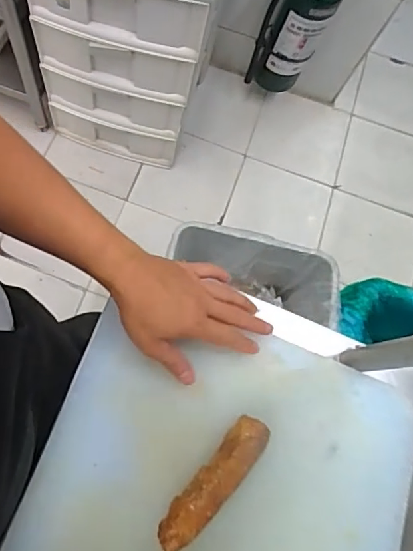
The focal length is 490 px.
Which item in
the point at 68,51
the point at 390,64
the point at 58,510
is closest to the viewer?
the point at 58,510

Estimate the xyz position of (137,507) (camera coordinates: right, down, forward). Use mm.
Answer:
(-71, 212, 509)

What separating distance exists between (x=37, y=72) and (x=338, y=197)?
40.53 inches

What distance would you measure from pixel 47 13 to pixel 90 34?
106 mm

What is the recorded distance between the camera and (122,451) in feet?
1.707

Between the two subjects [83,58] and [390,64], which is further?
[390,64]

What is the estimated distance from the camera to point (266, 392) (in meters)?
0.547

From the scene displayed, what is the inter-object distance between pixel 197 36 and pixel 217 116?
68.9cm

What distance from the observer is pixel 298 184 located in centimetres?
165.2

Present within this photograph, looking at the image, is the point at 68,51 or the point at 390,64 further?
the point at 390,64

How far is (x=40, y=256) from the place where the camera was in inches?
54.49

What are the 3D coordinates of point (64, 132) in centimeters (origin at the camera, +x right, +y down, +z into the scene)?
(-46.7, -47.9, 148.6)

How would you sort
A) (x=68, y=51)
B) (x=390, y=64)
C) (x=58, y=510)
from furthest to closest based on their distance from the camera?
1. (x=390, y=64)
2. (x=68, y=51)
3. (x=58, y=510)

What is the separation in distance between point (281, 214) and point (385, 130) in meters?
0.494

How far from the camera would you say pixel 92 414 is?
519 mm

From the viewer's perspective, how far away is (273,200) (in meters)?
1.637

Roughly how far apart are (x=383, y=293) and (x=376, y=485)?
61.4 cm

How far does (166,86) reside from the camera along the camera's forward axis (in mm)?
1145

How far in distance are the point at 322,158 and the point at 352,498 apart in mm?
1323

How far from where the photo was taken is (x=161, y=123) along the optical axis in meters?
1.300

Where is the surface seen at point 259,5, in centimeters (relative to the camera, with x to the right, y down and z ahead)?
(15.9, -82.7, 137.9)

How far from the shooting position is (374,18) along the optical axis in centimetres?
132.7

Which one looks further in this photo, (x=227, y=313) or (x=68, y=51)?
(x=68, y=51)
